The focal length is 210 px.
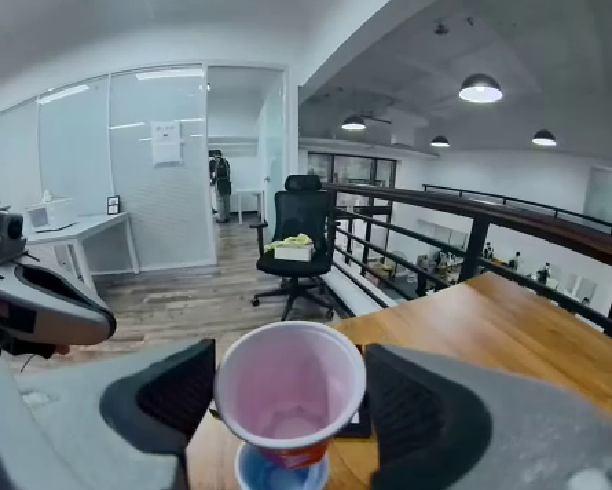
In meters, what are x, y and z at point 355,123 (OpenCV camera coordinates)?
(1.090, -2.567, 4.027)

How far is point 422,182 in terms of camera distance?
6.989 metres

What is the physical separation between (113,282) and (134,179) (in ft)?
4.012

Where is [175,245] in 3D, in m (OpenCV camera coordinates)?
(-1.582, 0.012, 2.240)

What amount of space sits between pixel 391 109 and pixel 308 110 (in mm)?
2006

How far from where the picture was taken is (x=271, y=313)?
1659mm

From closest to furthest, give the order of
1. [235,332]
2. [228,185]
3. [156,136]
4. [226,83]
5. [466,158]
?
[235,332]
[156,136]
[226,83]
[228,185]
[466,158]

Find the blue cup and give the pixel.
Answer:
(282, 475)

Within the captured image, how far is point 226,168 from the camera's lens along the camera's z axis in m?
4.184

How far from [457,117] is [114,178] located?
7.980 metres

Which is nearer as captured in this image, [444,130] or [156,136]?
[156,136]

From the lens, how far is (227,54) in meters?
1.777

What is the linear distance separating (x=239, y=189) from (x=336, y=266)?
3.725 m

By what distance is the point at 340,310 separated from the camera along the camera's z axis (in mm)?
1685

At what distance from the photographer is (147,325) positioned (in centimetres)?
132.5

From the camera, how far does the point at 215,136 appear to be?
13.493 feet

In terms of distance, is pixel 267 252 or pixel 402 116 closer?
pixel 267 252

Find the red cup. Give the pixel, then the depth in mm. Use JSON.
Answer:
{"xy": [290, 388], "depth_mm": 104}

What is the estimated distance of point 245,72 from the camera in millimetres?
2023
